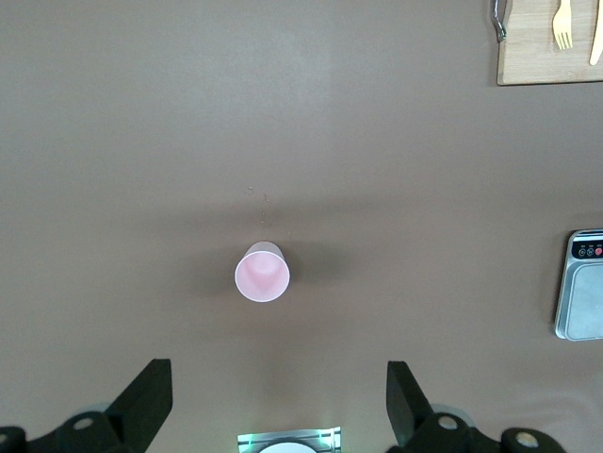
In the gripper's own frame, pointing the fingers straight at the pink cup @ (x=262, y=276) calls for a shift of 5.3 centimetres to the left and 3.8 centimetres down.
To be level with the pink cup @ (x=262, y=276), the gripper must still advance 37.8 centimetres.
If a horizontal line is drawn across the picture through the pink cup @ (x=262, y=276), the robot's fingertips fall below it.
